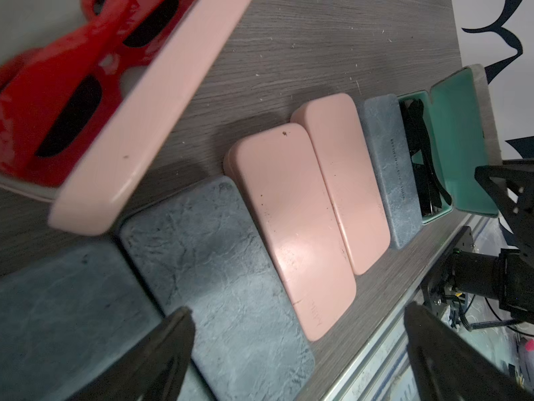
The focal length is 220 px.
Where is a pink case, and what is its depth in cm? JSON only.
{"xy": [271, 164], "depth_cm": 16.2}
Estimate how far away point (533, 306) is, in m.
0.287
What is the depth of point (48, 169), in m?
0.111
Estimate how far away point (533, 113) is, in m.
0.479
